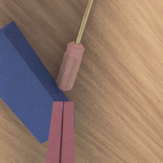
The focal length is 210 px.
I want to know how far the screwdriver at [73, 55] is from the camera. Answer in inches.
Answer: About 7.1 in
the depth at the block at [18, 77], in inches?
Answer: About 6.7 in
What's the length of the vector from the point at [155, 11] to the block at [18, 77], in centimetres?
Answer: About 12.4 cm
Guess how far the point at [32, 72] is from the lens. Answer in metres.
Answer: About 0.168 m
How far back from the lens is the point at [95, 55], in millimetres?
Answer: About 197 mm
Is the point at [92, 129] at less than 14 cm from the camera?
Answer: No
